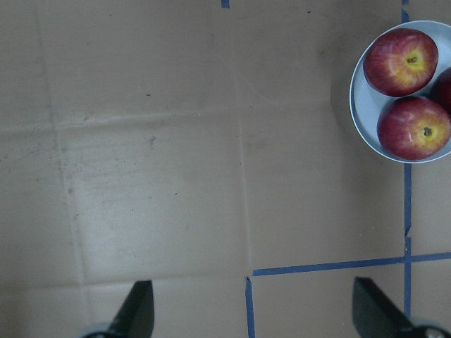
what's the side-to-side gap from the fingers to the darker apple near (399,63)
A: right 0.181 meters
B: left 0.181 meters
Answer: A
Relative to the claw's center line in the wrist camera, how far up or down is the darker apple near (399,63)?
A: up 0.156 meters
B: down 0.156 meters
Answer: A
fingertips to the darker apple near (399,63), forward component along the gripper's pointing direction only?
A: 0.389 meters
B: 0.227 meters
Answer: B
